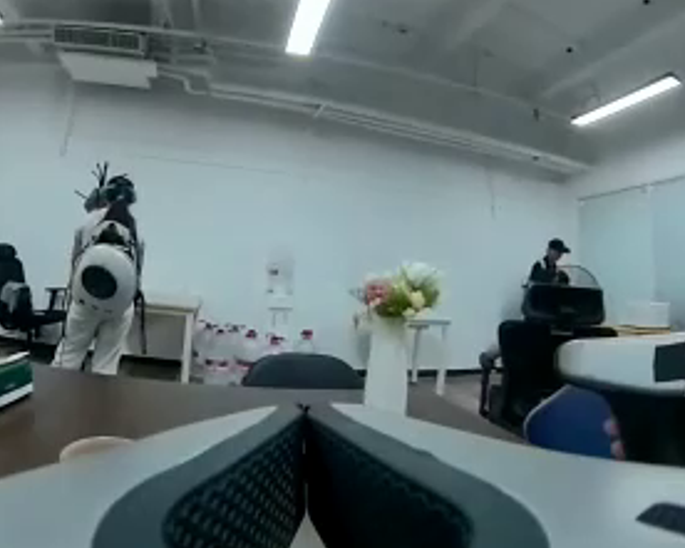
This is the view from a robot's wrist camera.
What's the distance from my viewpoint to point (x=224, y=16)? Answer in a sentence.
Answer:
Measured from the camera, point (x=224, y=16) is 299.1 cm away.
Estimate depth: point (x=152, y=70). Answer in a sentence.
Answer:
Along the camera's viewing axis, point (x=152, y=70) is 277.9 cm out.
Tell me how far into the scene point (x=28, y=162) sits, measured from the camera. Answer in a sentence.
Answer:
Measured from the camera, point (x=28, y=162) is 283.4 cm away.
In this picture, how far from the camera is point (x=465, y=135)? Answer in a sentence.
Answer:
The estimated depth of point (x=465, y=135) from the camera is 382.6 cm.
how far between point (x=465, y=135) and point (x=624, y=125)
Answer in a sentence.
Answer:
A string stretched from point (x=465, y=135) to point (x=624, y=125) would measure 235.1 cm.
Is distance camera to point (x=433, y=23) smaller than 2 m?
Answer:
No.
